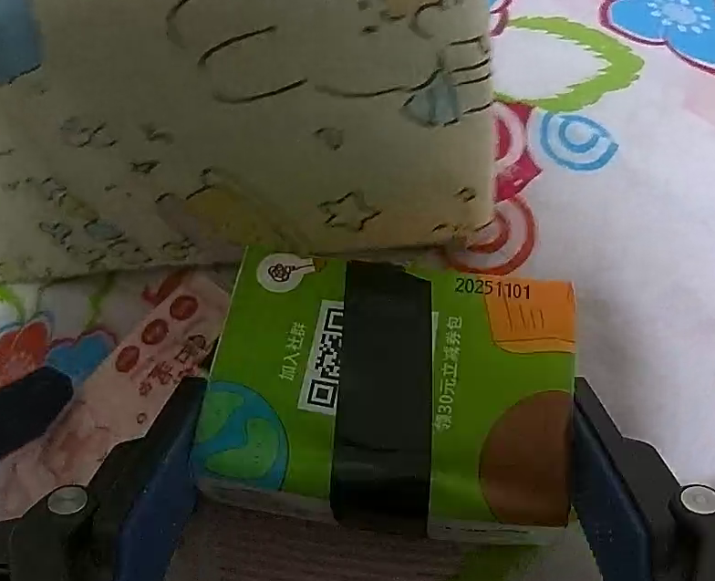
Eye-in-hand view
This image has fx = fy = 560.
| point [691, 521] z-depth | 2.6 in |
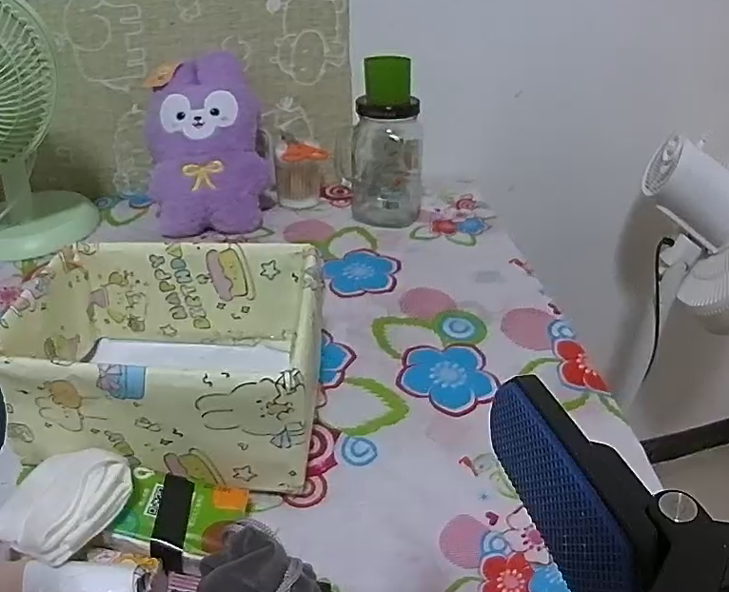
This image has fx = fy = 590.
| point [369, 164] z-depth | 25.4 in |
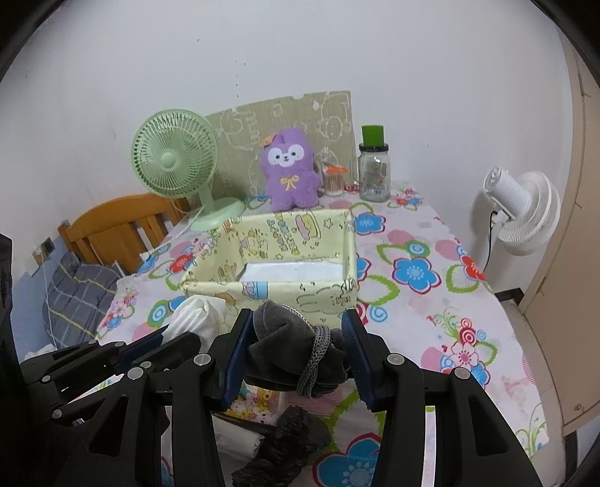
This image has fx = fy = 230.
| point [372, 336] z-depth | 3.6 in |
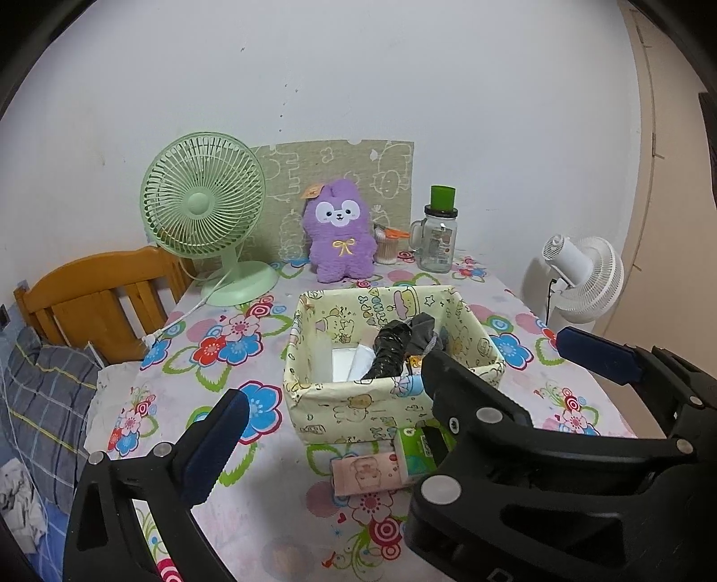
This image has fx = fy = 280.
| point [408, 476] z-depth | 8.2 in |
